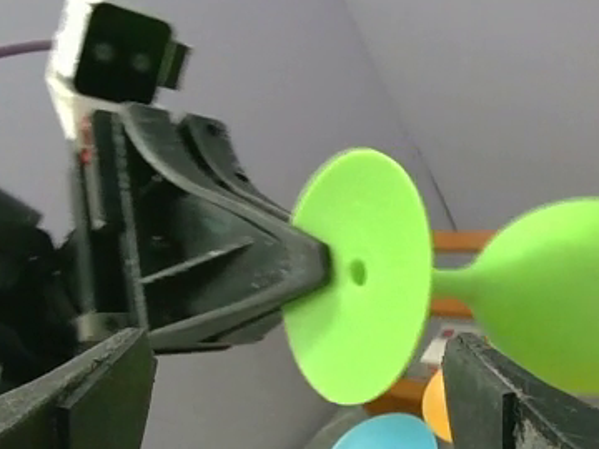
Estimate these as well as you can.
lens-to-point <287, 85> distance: 86.5 centimeters
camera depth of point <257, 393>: 89.0 centimeters
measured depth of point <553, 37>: 70.9 centimeters
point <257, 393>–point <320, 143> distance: 35.3 centimeters
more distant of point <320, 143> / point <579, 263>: point <320, 143>
